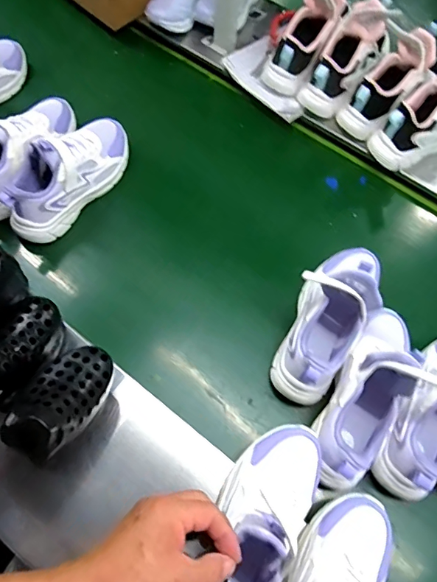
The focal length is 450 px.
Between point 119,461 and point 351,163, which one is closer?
point 119,461

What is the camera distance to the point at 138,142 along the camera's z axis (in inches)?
33.39

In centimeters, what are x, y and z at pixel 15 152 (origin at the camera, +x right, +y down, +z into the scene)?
(-31.0, -21.2, 68.4)

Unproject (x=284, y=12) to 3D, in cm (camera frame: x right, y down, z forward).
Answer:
(12.8, -54.5, 89.3)

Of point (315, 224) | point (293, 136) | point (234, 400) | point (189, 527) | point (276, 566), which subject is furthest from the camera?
point (293, 136)

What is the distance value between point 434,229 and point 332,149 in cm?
23.0

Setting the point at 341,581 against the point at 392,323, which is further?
the point at 392,323

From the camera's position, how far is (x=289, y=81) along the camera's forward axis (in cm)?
82.8

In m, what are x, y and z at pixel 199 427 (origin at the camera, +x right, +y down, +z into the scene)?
(-0.026, 0.186, 0.608)

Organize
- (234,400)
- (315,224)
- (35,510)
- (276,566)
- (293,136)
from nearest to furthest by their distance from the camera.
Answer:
(276,566), (35,510), (234,400), (315,224), (293,136)

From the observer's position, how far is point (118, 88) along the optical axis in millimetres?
921

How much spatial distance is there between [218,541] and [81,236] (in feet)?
1.743

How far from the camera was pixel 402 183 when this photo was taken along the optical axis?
808 mm

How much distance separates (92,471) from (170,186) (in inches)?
19.11

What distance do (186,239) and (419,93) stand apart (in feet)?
1.485

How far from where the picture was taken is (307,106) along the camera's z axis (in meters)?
0.828

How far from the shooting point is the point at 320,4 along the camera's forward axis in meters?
0.787

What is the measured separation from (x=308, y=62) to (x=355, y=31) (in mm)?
89

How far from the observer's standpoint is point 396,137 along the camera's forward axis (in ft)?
2.428

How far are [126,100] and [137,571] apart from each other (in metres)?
0.850

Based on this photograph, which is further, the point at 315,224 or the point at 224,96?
the point at 224,96

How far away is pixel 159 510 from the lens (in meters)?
0.336

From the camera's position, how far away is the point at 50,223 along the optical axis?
68.9 centimetres
